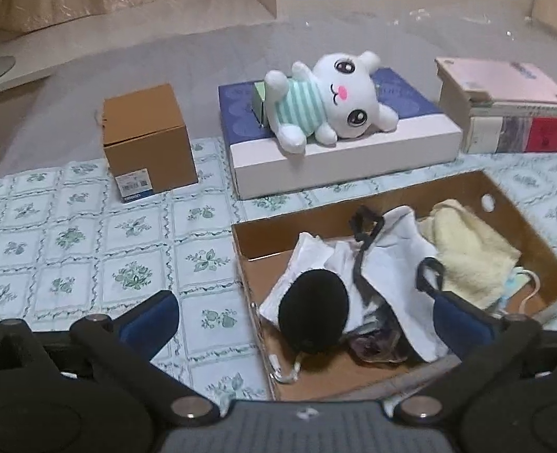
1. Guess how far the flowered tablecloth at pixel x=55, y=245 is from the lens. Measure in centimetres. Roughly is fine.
50cm.
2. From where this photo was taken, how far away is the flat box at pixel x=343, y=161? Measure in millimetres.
547mm.
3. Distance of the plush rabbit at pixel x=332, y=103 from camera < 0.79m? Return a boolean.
True
